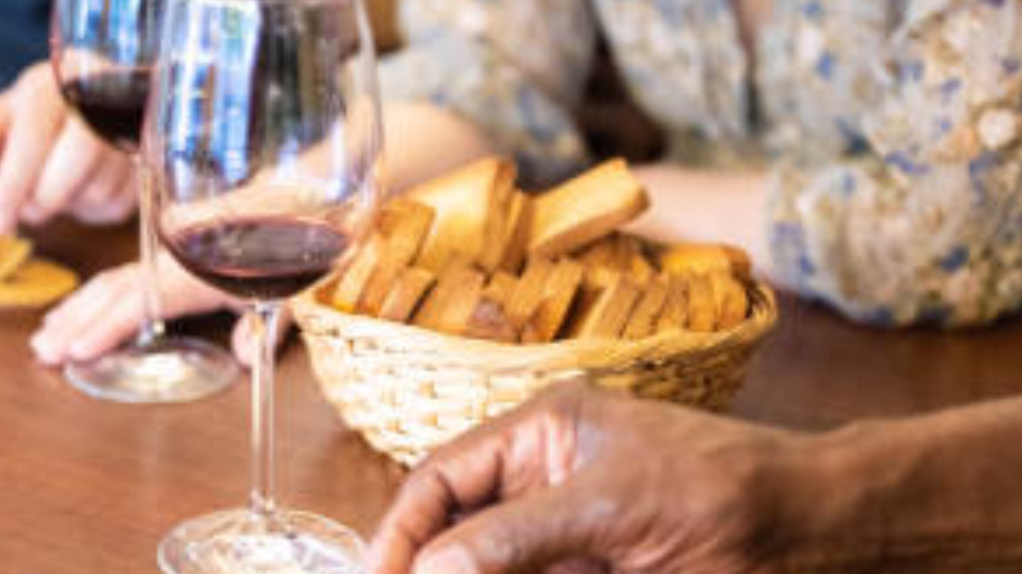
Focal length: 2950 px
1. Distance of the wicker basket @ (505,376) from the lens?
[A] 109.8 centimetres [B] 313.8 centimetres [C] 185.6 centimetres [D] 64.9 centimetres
A
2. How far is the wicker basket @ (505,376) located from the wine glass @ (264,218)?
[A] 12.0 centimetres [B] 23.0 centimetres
A
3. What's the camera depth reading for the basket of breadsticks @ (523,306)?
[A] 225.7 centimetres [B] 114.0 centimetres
B
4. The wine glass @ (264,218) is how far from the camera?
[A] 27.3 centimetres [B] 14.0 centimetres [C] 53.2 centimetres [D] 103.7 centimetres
D
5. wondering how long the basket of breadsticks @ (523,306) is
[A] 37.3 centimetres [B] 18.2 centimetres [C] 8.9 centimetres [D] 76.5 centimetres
B
